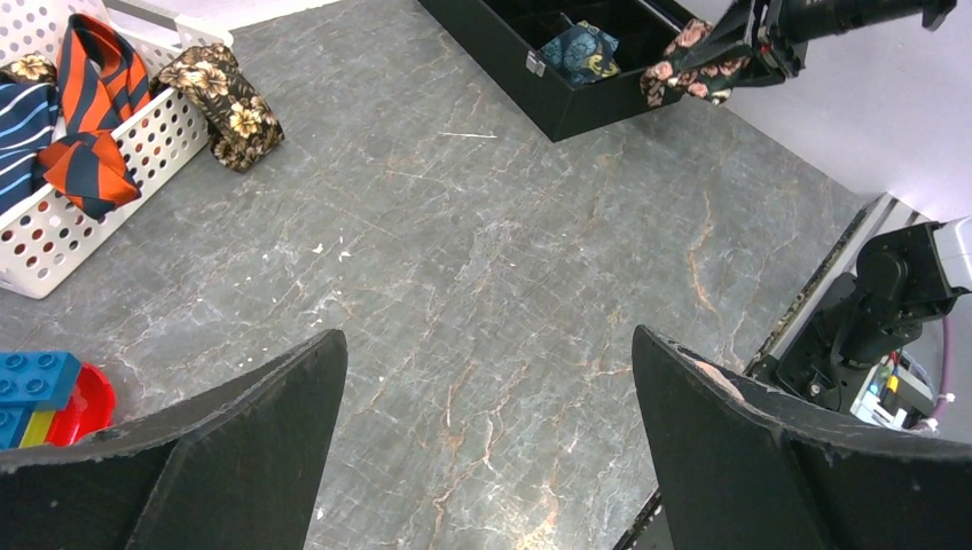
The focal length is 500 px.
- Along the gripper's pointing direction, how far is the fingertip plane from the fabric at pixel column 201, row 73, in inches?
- 13.0 in.
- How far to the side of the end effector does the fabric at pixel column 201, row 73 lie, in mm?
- 252 mm to the left or so.
